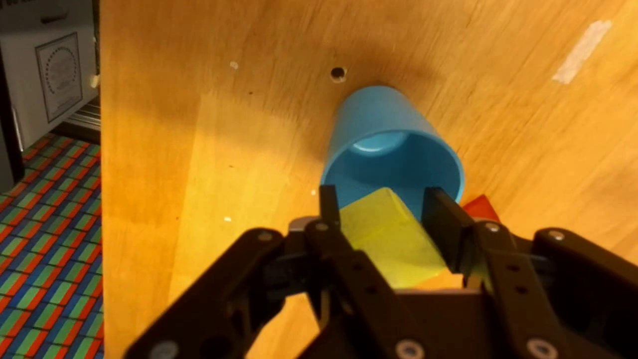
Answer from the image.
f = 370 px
Input: Depth of the yellow block located at 388,236 from the viewer (inches)?
Output: 5.7
Input: Depth of the blue cup located at 376,112 from the viewer (inches)?
Output: 7.1
Input: Depth of pixel 393,325 from the viewer (inches)?
Output: 2.9
Input: Depth of pixel 243,74 from the viewer (inches)?
Output: 9.0
Input: Depth of pixel 535,70 from the viewer (inches)?
Output: 8.9
